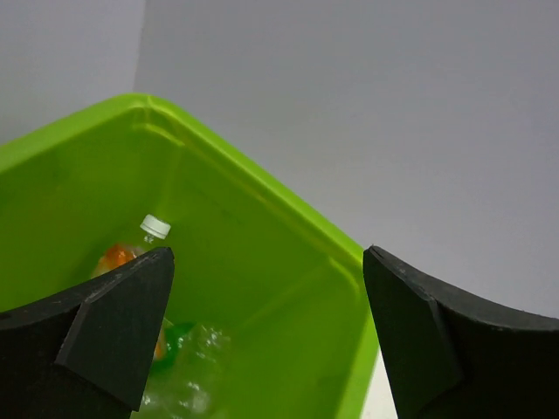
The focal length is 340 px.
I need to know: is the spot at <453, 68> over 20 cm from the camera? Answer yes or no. yes
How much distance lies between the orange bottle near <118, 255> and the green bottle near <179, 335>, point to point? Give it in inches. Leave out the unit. 5.1
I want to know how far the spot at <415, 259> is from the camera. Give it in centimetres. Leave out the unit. 64.2
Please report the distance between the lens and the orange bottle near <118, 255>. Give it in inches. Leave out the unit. 14.6
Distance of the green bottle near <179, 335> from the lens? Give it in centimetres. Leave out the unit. 42.6
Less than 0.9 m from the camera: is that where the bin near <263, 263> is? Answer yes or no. yes
